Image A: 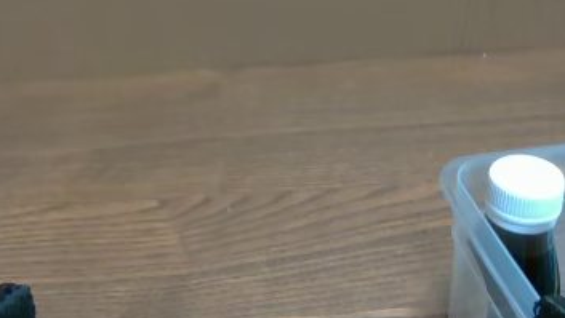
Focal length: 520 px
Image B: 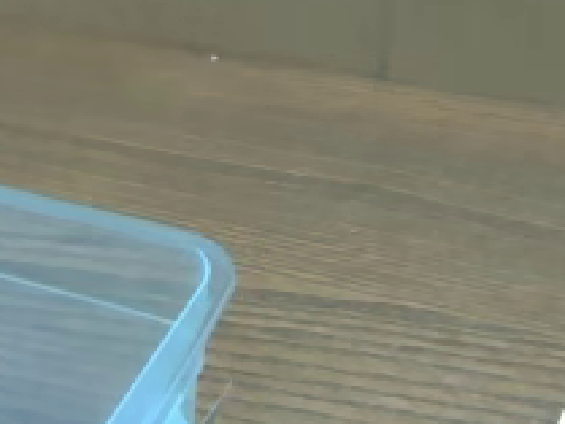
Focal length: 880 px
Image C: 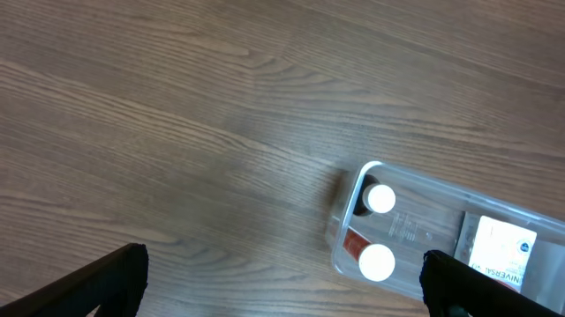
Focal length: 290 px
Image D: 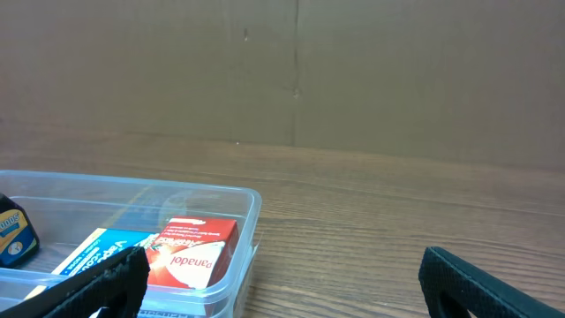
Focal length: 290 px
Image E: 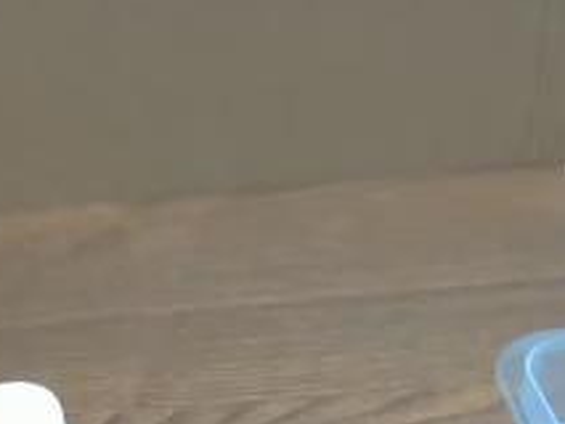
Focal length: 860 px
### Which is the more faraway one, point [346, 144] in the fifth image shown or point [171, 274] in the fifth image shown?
point [346, 144] in the fifth image shown

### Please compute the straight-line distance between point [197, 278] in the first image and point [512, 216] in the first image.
approximately 7.8 inches

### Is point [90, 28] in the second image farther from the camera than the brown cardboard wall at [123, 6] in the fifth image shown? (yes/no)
yes

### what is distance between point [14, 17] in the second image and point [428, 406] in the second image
approximately 19.2 inches

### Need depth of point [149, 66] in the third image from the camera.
approximately 15.7 inches

